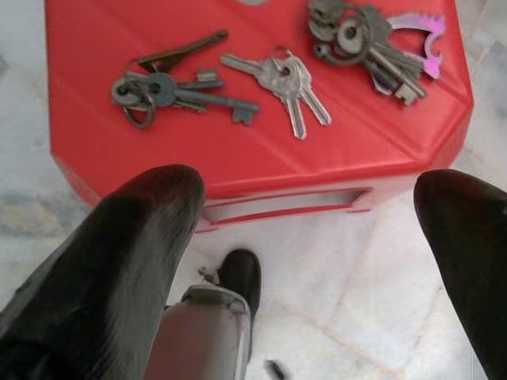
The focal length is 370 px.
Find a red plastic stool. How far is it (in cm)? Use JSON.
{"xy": [103, 1], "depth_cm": 24.4}
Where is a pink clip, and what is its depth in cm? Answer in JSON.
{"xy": [434, 26], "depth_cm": 23.7}
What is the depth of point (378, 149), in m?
0.23
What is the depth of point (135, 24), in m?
0.24
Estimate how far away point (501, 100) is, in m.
0.69
